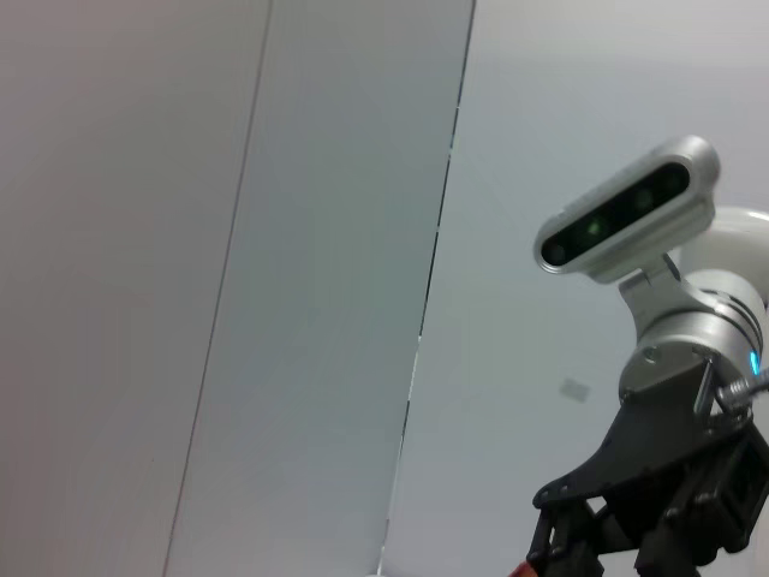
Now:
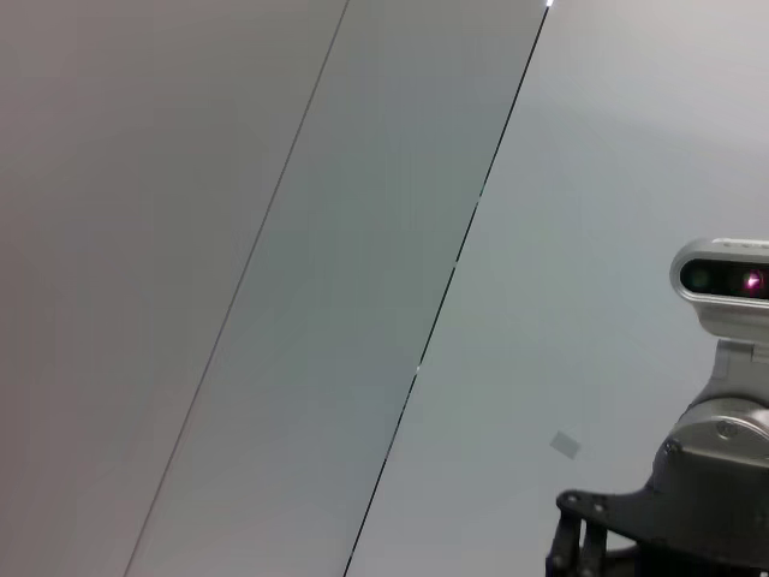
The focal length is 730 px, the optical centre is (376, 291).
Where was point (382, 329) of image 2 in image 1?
[375, 306]
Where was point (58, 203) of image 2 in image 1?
[21, 236]
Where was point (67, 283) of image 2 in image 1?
[46, 312]
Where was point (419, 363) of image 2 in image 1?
[420, 333]
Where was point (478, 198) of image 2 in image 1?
[451, 160]
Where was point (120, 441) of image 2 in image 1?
[129, 458]
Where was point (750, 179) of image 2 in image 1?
[715, 96]
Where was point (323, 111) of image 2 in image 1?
[275, 99]
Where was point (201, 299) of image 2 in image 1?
[185, 307]
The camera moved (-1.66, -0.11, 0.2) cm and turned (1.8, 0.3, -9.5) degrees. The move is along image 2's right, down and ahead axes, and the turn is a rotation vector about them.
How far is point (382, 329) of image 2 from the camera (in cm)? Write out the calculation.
Same point in image 1: (375, 306)
Lens distortion: small
With the camera's turn undone = (375, 306) rotated by (-1.8, -0.3, 9.5) degrees = (367, 328)
Parallax in x = 367 − 382 = -15 px
Pixels from centre = 367 − 376 = -9 px
Depth = (focal length × move right − pixels from centre × move ahead) ÷ parallax = (730 × (-1.66) − (-9) × 0.2) ÷ (-15) = (-1211.8 − (-1.8)) ÷ (-15) = -1210 ÷ (-15) = 80.7 cm
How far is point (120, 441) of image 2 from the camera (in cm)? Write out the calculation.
Same point in image 1: (129, 458)
Lens distortion: small
With the camera's turn undone = (129, 458) rotated by (-1.8, -0.3, 9.5) degrees = (97, 439)
Parallax in x = 97 − 120 = -23 px
Pixels from centre = 97 − 376 = -279 px
Depth = (focal length × move right − pixels from centre × move ahead) ÷ parallax = (730 × (-1.66) − (-279) × 0.2) ÷ (-23) = (-1211.8 − (-55.8)) ÷ (-23) = -1156 ÷ (-23) = 50.3 cm
